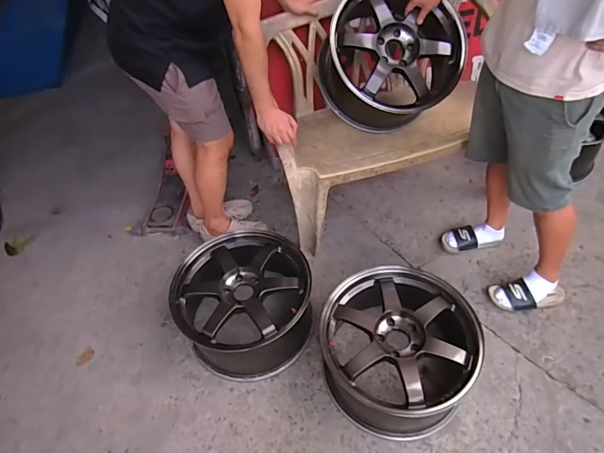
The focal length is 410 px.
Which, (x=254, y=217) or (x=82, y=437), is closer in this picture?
(x=82, y=437)

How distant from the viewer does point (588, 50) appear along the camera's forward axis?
995 mm

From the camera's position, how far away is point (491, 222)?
5.569 ft

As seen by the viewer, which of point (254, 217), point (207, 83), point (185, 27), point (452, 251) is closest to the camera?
point (185, 27)

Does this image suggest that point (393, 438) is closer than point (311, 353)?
Yes

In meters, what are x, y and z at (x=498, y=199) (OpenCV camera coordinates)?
(0.782, -0.106, 1.617)

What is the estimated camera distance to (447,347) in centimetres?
134.6

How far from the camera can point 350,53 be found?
187.7cm

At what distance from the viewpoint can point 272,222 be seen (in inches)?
79.02

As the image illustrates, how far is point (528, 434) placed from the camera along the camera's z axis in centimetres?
126.5

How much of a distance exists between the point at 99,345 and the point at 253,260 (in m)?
0.73

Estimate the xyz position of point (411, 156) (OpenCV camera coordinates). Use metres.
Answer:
(0.421, -0.269, 1.554)

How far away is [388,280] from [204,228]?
91.1cm

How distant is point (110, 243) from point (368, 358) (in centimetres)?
134.2

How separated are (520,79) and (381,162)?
53.9cm

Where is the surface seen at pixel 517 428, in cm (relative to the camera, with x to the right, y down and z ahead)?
(67.8, 63.6, 127.9)

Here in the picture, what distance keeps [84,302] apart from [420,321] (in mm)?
1365

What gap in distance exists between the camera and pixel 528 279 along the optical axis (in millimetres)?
1528

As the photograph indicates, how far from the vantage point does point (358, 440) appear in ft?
4.24

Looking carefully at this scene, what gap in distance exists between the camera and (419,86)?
1.45 m

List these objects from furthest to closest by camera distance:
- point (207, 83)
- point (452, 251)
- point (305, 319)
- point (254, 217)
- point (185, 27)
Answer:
point (254, 217)
point (452, 251)
point (305, 319)
point (207, 83)
point (185, 27)

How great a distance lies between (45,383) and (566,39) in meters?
1.99
